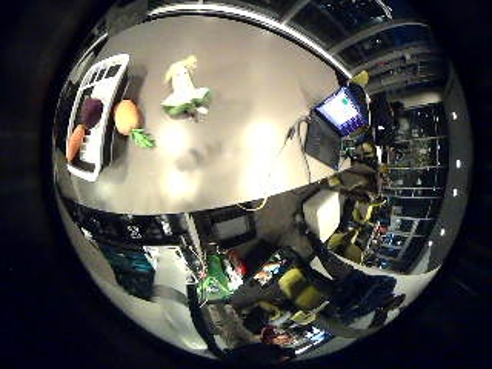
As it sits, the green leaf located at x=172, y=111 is 4.9 centimetres tall.
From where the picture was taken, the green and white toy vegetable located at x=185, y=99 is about 27.5 centimetres away.
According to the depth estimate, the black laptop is 54.5 centimetres from the camera.
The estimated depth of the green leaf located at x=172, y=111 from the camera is 27.6 centimetres.
